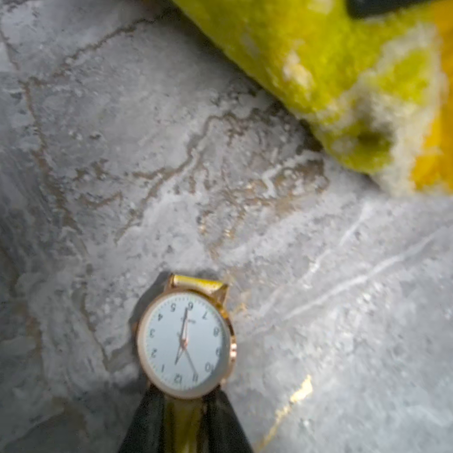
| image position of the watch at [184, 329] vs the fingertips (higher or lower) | Higher. |
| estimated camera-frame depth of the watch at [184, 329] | 88 mm. |
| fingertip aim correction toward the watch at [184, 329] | Left 1 mm, then up 26 mm. |
